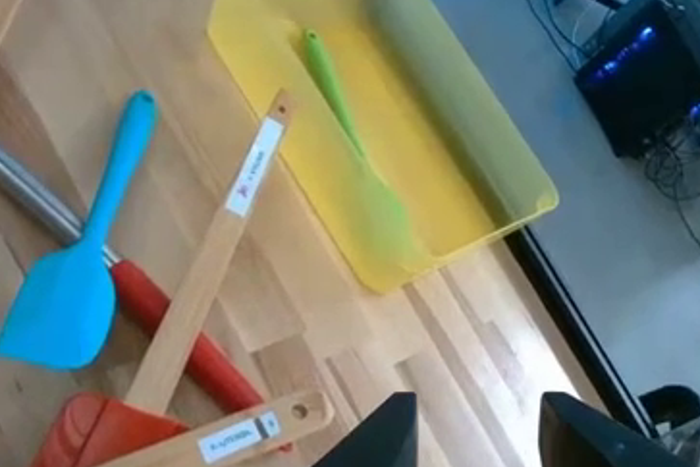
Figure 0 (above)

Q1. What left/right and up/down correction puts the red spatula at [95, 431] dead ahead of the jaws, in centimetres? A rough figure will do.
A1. 16 centimetres to the left / 9 centimetres down

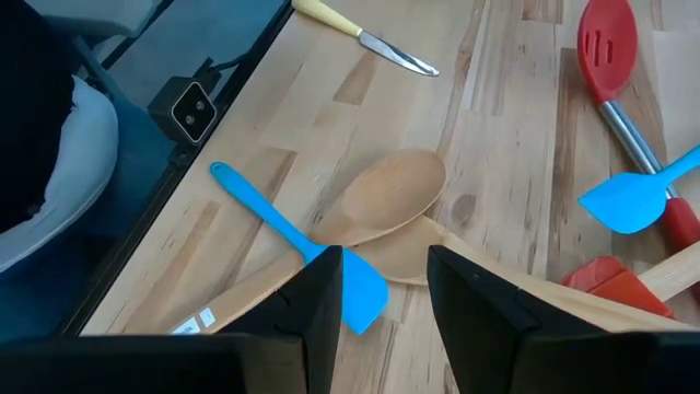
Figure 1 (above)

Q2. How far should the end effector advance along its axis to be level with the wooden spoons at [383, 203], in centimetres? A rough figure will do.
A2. 17 centimetres

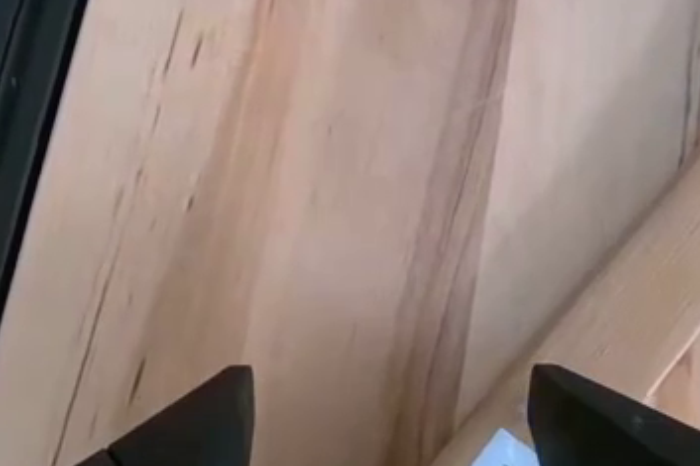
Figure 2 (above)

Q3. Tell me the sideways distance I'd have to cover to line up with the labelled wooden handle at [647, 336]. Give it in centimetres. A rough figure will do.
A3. 5 centimetres to the right

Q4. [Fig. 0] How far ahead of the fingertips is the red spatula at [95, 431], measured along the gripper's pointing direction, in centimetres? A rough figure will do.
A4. 14 centimetres

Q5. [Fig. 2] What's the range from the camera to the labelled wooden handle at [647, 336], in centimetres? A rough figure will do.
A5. 13 centimetres

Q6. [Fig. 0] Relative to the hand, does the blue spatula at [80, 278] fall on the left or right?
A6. left

